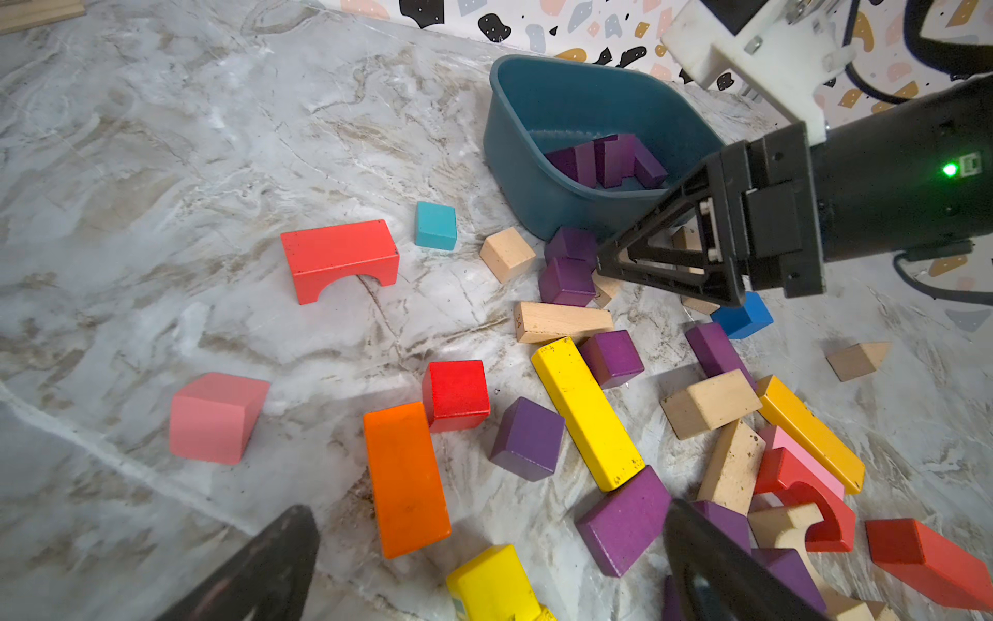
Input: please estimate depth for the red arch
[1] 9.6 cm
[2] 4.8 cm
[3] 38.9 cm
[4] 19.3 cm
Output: [4]
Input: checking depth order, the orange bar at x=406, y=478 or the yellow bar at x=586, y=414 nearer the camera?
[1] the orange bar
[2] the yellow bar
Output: [1]
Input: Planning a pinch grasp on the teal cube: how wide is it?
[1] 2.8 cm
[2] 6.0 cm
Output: [1]
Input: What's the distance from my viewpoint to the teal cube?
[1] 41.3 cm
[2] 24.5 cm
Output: [2]
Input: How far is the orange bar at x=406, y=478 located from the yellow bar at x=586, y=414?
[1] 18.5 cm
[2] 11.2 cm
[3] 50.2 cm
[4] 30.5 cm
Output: [2]
